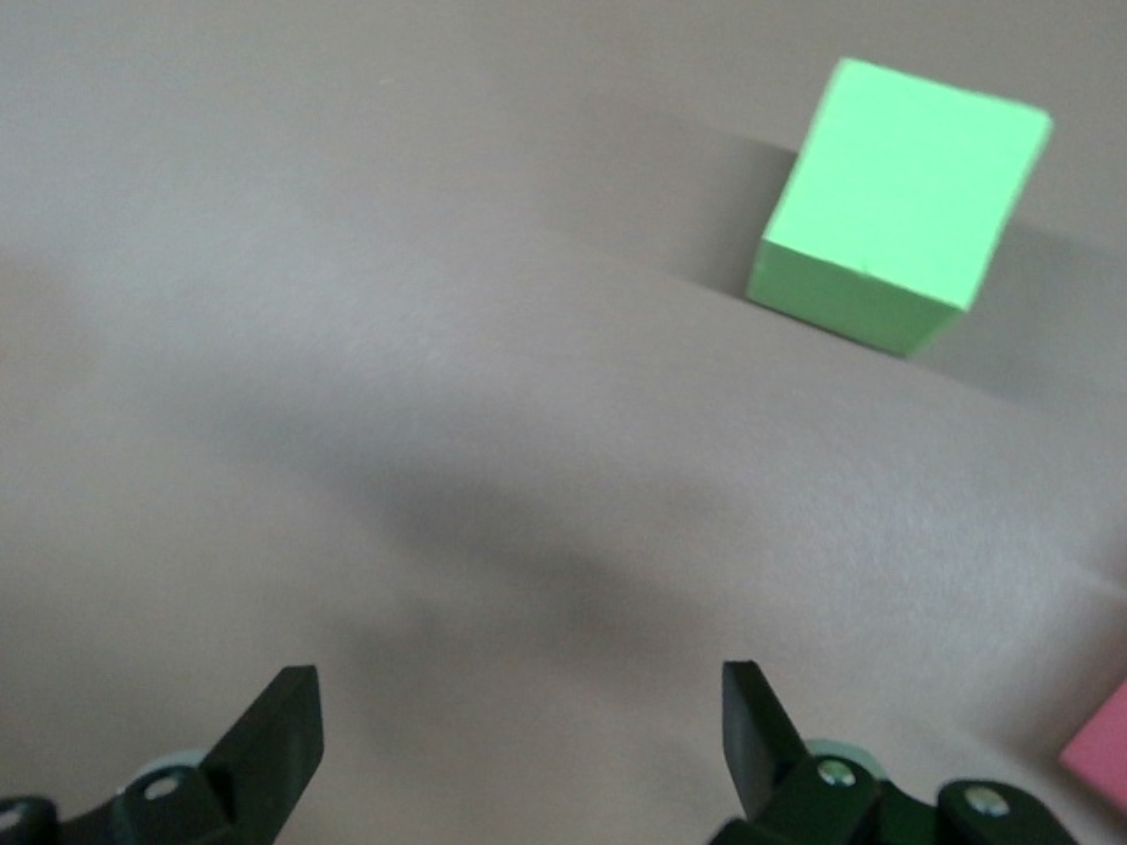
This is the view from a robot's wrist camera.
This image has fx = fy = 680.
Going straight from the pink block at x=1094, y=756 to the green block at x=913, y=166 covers 18.2 cm.
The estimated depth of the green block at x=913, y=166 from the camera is 19.5 cm.
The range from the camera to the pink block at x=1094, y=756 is 20.1 cm.
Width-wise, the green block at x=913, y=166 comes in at 6.0 cm.
